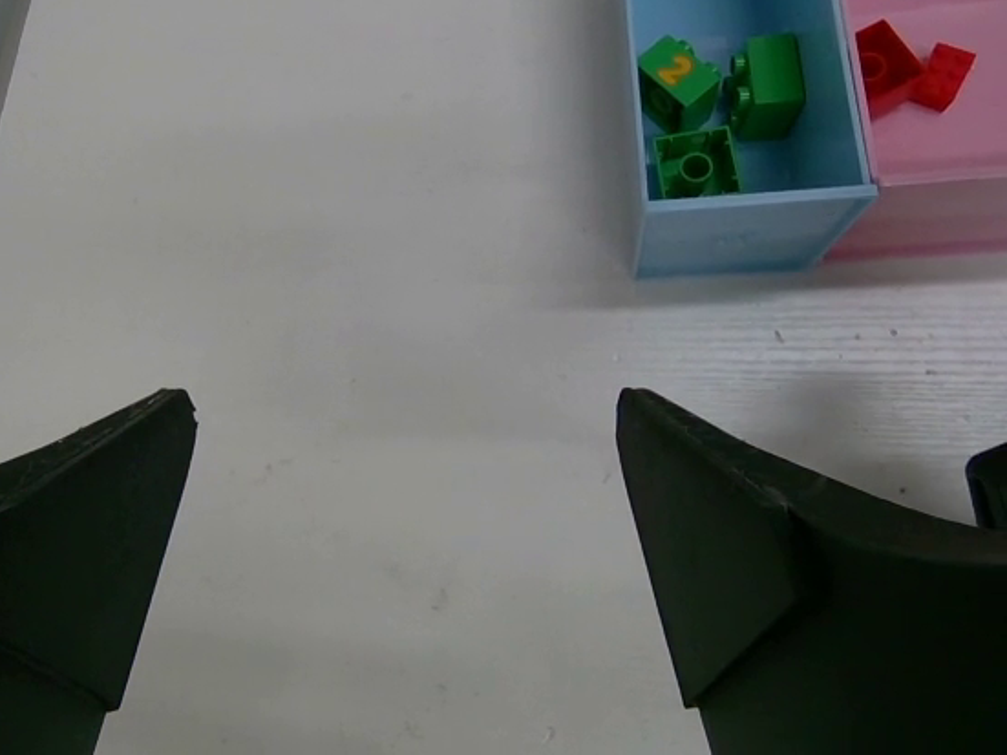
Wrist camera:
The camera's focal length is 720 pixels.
Tell me the distance between the camera and the green brick at 764,86. Tell me briefly. 29.0cm or so.
In the real world, how long is the green brick at 764,86? Answer in a sentence. It measures roughly 4.4cm.
